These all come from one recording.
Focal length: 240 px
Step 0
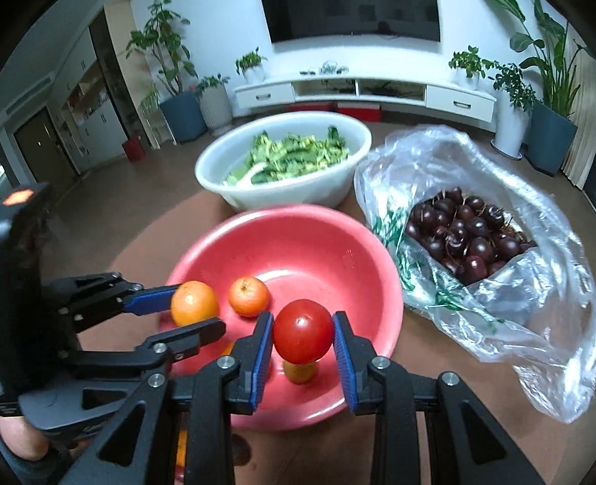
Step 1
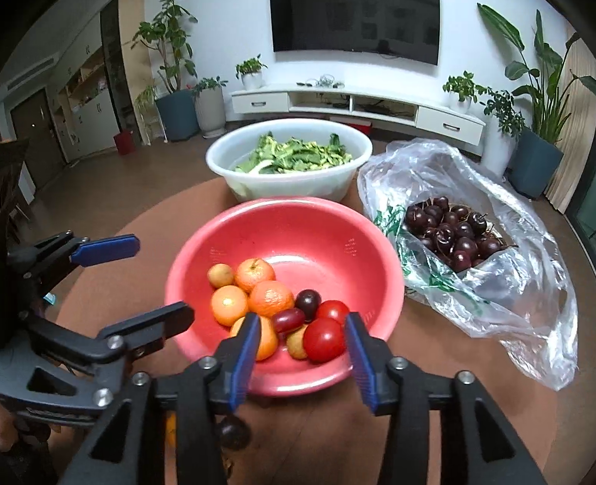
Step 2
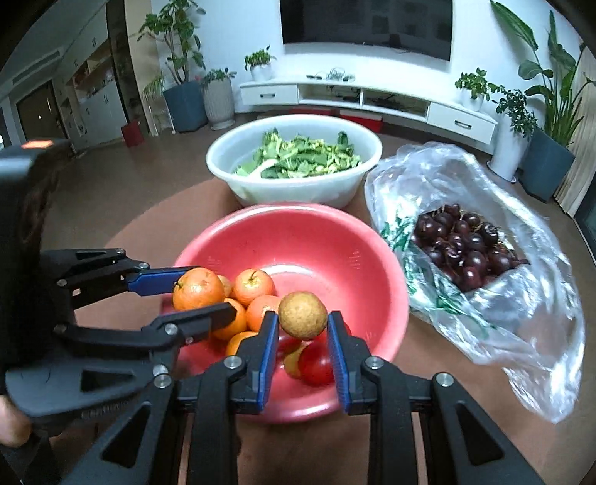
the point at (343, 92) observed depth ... 165.3cm
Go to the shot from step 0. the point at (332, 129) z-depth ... 33.8cm
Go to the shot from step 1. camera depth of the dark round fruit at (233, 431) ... 12.3cm
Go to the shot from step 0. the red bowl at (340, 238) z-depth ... 20.9cm
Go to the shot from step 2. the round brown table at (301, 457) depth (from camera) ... 12.4cm
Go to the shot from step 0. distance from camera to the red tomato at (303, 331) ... 10.1cm
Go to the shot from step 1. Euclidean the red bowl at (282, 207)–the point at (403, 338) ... 18.0cm
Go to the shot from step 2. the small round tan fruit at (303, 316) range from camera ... 11.1cm
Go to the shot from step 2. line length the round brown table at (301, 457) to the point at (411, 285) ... 16.9cm
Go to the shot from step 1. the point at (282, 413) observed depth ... 14.9cm
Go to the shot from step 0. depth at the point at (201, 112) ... 187.4cm
